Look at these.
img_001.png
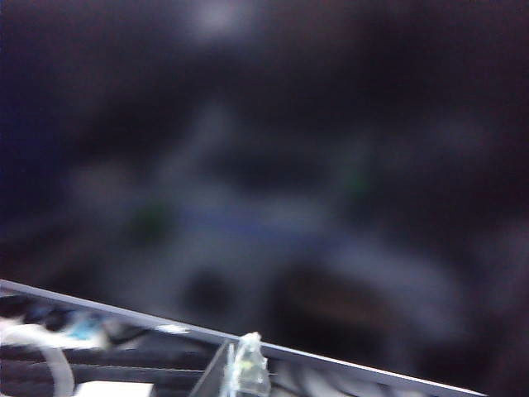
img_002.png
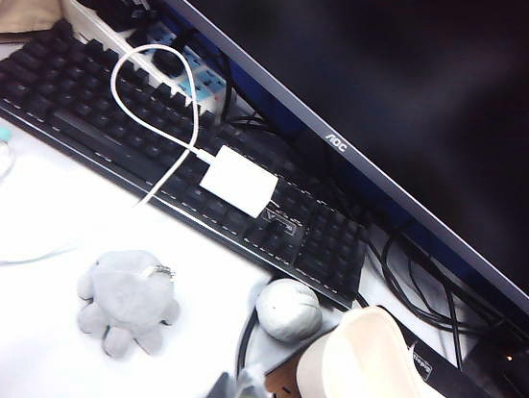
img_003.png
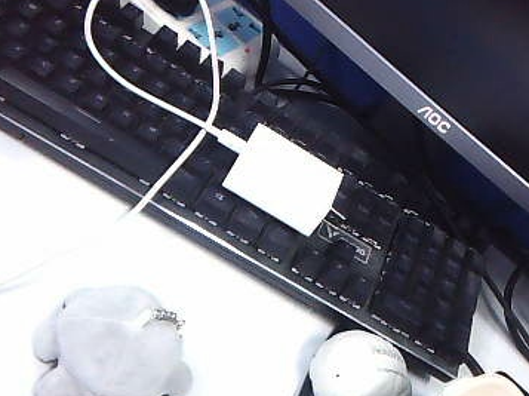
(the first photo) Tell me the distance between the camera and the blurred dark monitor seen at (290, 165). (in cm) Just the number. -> 31.0
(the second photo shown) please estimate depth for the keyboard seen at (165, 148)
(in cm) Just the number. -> 45.7
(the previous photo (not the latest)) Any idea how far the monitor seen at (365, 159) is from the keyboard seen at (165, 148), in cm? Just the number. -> 20.5
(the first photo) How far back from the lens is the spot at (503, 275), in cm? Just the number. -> 30.3
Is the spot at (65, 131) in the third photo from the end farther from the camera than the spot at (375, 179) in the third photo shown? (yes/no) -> No
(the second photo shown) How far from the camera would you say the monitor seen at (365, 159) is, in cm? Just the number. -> 43.8
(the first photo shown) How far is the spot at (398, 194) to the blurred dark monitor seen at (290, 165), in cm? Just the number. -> 8.9
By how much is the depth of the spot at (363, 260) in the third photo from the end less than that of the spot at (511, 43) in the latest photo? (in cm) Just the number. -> 5.6
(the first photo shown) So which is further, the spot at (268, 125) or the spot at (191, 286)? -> spot at (191, 286)
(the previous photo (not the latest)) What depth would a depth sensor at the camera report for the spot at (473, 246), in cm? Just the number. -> 43.6
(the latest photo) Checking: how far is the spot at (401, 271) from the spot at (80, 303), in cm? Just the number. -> 22.1
